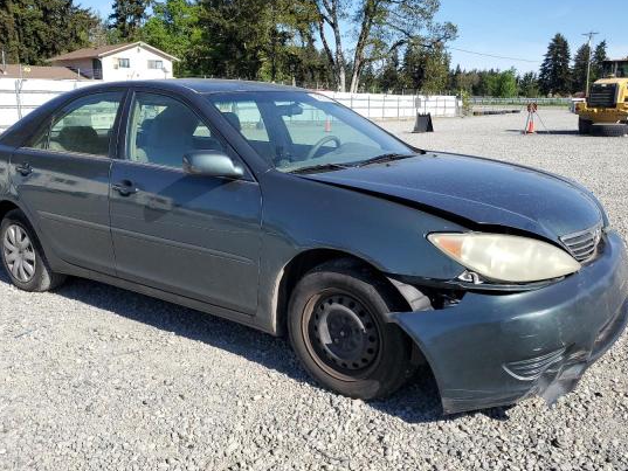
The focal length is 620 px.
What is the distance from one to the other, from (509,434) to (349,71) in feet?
191

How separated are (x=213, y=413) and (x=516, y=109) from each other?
71125 mm

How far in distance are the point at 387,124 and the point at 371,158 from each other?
113 feet

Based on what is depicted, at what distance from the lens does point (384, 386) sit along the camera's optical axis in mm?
3045

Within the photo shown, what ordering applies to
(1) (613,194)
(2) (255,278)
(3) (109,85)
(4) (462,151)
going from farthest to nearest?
(4) (462,151), (1) (613,194), (3) (109,85), (2) (255,278)

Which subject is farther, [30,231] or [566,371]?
[30,231]

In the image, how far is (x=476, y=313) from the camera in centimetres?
269

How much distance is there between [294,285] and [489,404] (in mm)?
1174

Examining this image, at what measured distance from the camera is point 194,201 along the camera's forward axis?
3.56 meters

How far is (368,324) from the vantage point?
3037 mm

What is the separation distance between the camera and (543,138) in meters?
22.8

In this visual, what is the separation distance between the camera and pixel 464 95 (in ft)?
176

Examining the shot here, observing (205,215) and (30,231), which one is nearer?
(205,215)

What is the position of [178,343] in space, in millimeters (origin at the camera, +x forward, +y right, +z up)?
(3981, -882, -699)

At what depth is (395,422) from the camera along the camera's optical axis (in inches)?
119

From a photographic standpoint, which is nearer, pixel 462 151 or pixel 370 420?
pixel 370 420

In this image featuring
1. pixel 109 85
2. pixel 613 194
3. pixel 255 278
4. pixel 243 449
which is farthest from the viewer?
pixel 613 194

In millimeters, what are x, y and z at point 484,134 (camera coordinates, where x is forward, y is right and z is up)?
(25504, 6942, 4089)

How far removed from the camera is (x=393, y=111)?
43721 mm

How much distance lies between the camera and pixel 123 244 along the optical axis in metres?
3.98

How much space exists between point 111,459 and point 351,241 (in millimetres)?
1481

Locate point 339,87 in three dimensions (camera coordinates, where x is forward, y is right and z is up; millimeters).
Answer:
(54051, 2217, 12880)

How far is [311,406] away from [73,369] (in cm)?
148
